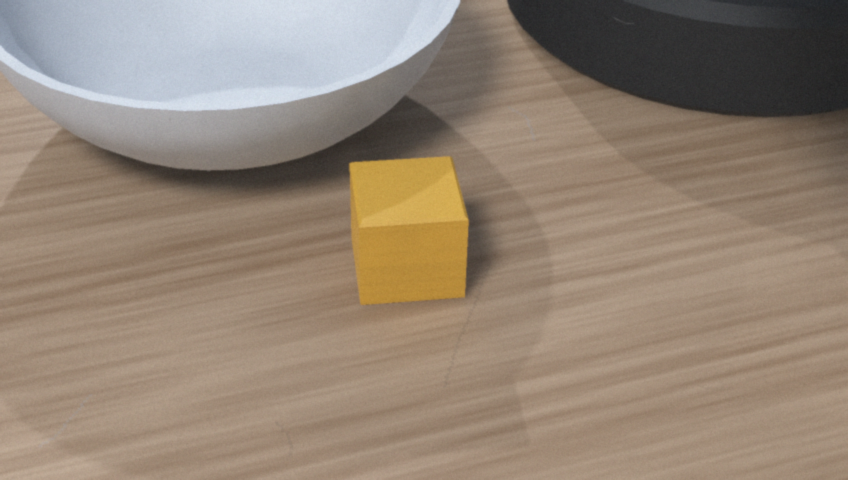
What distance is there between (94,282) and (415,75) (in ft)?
0.31

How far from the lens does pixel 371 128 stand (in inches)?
13.75

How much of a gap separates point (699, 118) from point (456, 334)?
11.5 centimetres

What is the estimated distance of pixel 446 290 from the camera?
0.29m

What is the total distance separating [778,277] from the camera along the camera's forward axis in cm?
30.2

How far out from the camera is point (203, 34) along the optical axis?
14.93 inches

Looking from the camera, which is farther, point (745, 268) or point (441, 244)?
point (745, 268)

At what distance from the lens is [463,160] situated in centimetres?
33.8

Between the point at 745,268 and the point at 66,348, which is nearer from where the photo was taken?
the point at 66,348

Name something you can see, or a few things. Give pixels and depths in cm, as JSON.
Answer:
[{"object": "bowl", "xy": [217, 71], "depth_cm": 36.4}]

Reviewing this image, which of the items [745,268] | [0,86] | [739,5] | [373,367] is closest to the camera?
[373,367]

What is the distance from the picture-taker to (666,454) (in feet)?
0.84

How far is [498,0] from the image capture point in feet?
1.34

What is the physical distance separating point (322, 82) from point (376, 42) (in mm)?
20

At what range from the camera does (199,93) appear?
0.35 meters

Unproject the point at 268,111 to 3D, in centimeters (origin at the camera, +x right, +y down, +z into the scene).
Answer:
(-3.6, -3.0, 28.6)

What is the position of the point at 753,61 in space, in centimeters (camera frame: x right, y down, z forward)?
(9.0, -4.9, 34.1)
